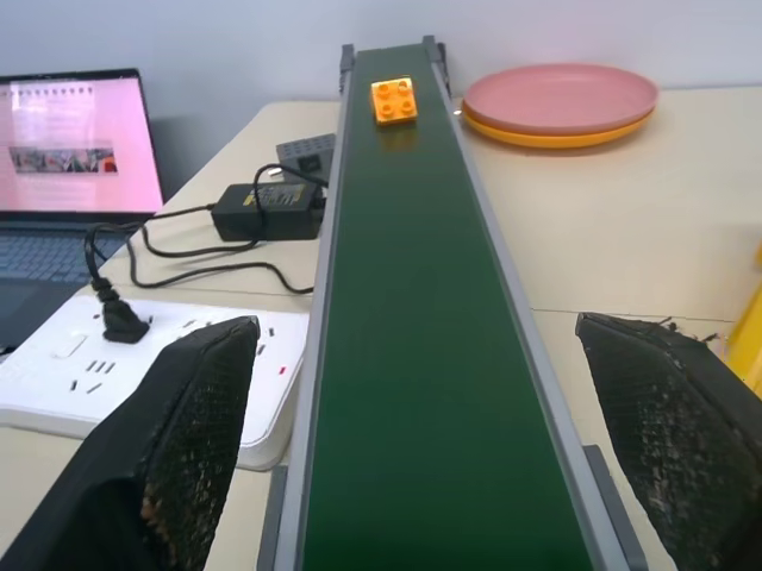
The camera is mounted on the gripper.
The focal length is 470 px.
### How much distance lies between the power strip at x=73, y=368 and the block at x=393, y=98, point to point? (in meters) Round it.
0.30m

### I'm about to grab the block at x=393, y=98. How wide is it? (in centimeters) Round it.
3cm

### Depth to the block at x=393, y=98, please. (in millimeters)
388mm

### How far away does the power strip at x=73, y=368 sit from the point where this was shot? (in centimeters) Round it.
28cm

